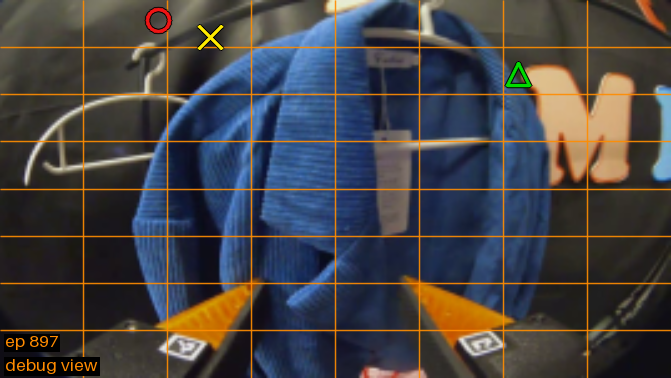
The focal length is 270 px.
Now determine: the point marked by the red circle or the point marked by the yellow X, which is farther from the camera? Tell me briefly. The point marked by the yellow X, by depth.
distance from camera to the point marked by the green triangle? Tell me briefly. I'd estimate 400 millimeters.
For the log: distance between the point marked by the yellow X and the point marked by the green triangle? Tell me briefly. It's about 747 millimeters.
